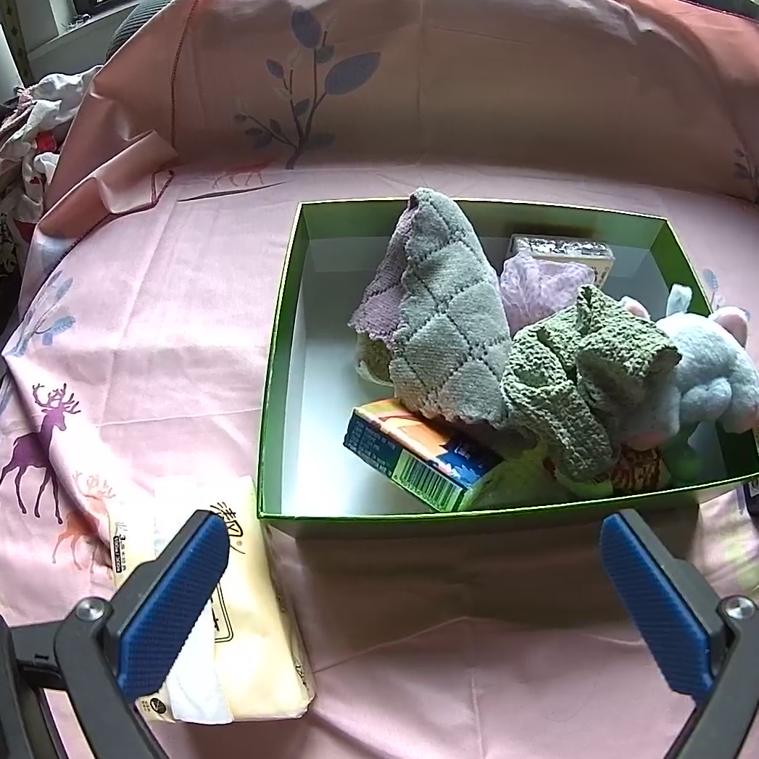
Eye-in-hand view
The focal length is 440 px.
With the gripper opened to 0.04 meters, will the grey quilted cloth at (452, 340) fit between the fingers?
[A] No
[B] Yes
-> A
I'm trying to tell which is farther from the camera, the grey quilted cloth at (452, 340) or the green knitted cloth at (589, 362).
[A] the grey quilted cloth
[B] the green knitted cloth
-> A
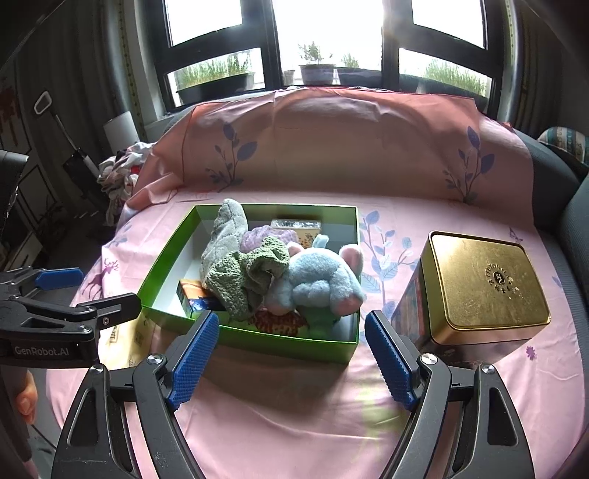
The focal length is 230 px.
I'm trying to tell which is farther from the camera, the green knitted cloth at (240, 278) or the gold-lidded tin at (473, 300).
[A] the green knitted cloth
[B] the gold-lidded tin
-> A
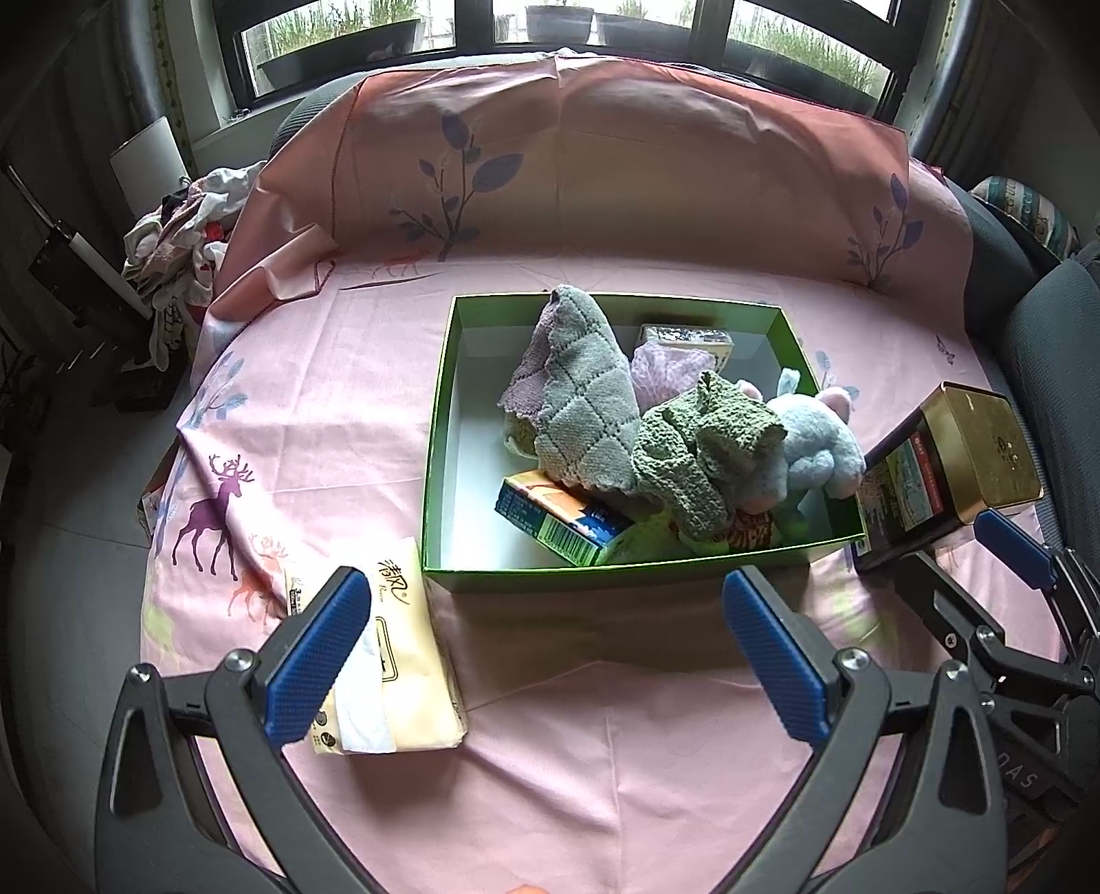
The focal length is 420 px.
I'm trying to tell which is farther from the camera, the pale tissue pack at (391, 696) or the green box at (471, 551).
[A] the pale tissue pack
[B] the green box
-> B
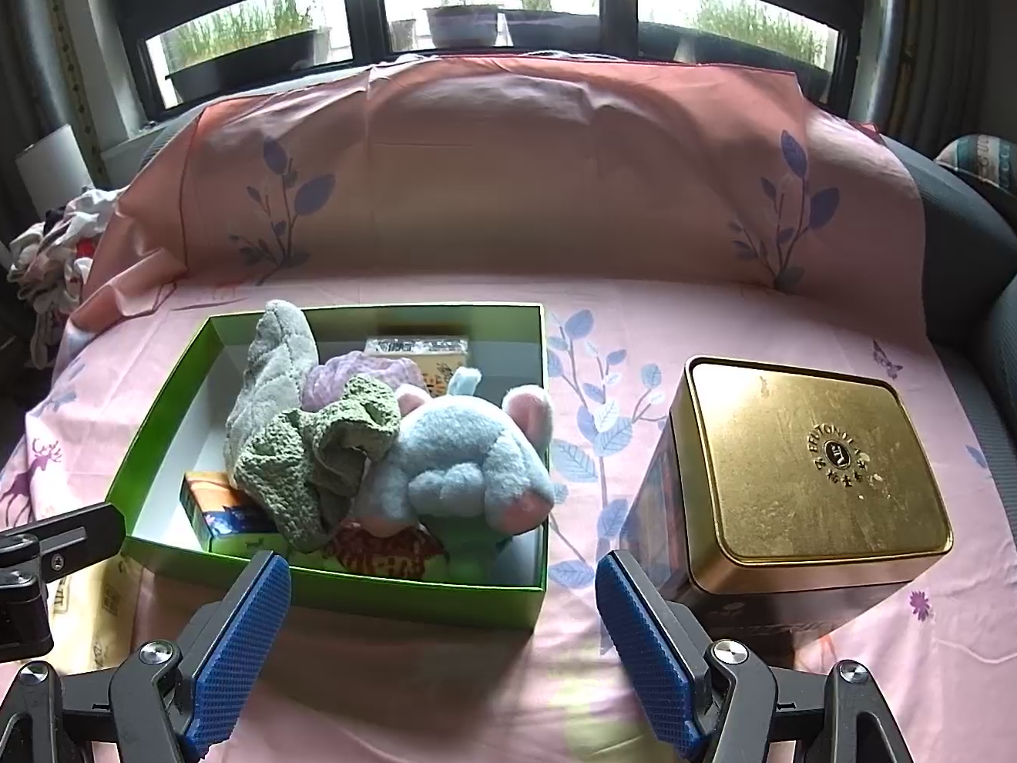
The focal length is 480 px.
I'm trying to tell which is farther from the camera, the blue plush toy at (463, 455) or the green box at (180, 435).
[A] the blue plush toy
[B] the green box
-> B
